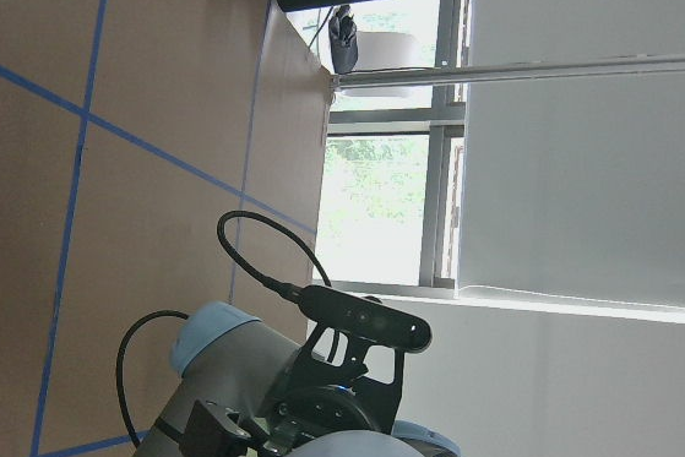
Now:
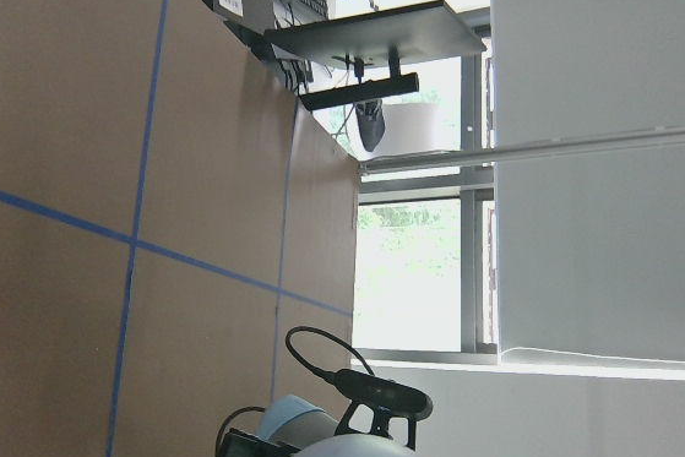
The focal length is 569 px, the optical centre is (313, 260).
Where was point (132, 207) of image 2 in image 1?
[85, 76]
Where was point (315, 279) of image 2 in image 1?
[280, 191]
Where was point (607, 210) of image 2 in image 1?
[573, 151]
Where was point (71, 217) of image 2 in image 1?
[14, 73]
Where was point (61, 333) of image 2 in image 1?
[2, 202]
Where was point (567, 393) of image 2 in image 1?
[519, 329]
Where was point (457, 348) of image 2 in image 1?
[415, 282]
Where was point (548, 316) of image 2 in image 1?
[507, 254]
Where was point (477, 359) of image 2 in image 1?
[434, 293]
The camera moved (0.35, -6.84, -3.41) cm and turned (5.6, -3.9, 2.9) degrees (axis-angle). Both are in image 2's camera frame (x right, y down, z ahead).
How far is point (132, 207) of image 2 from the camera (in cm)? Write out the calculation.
Match in image 1: (85, 76)
Lens distortion: small
Without the rotation = (85, 76) rotated by (-5.6, 3.9, -2.9) degrees = (127, 150)
Parallax in y = 150 - 207 = -57 px
Pixels from centre = 150 - 260 = -110 px
Depth = (focal length × move down - pixels from centre × move ahead) / parallax = (569 × (-6.84) - (-110) × (-3.41)) / (-57) = (-3891.96 - 375.1) / (-57) = -4267.06 / (-57) = 74.9 cm
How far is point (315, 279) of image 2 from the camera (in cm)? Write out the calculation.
Match in image 1: (280, 191)
Lens distortion: small
Without the rotation = (280, 191) rotated by (-5.6, 3.9, -2.9) degrees = (317, 248)
Parallax in y = 248 - 279 = -31 px
Pixels from centre = 248 - 260 = -12 px
Depth = (focal length × move down - pixels from centre × move ahead) / parallax = (569 × (-6.84) - (-12) × (-3.41)) / (-31) = (-3891.96 - 40.92) / (-31) = -3932.88 / (-31) = 126.9 cm
